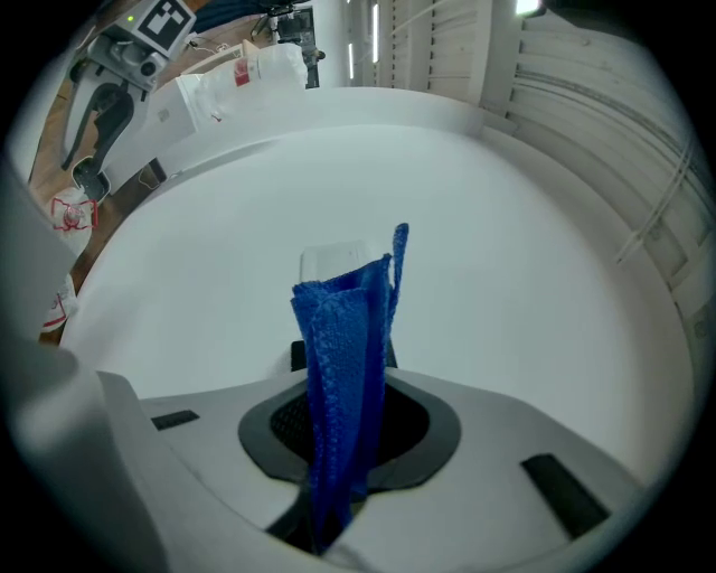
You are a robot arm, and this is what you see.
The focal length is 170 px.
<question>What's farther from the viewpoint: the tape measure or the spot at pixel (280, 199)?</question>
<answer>No tape measure in this image.</answer>
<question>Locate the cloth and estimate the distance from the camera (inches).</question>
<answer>(348, 359), 2.6 inches</answer>
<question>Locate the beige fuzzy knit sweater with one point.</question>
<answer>Not found.</answer>
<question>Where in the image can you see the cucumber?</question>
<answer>Not in the image.</answer>
